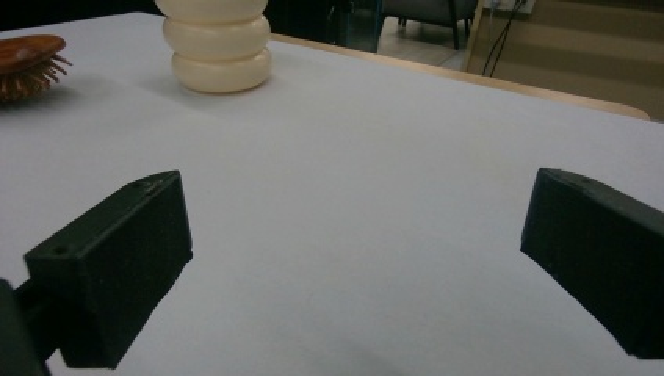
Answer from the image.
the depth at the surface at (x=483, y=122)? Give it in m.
roughly 0.311 m
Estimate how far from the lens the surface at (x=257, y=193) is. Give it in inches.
roughly 8.6 in
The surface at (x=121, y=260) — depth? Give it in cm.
roughly 6.4 cm
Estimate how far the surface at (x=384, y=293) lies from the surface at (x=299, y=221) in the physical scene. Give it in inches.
roughly 2.6 in
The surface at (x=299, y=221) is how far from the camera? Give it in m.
roughly 0.199 m
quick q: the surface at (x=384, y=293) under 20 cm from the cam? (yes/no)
yes
